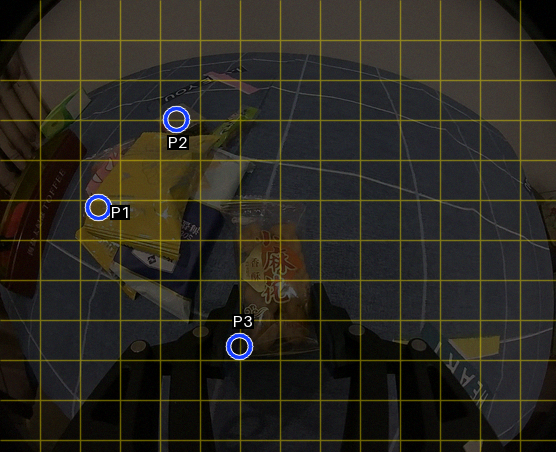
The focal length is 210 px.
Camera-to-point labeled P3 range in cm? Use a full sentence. From where the picture was taken, the point labeled P3 is about 9.9 centimeters away.
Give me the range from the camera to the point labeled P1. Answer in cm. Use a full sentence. The point labeled P1 appears at a camera distance of 9.5 centimeters.
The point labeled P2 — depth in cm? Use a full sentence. The photo places the point labeled P2 at a depth of 16.5 centimeters.
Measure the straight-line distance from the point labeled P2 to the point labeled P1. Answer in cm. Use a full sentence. Measured point to point, the point labeled P2 and the point labeled P1 are 11.7 centimeters apart.
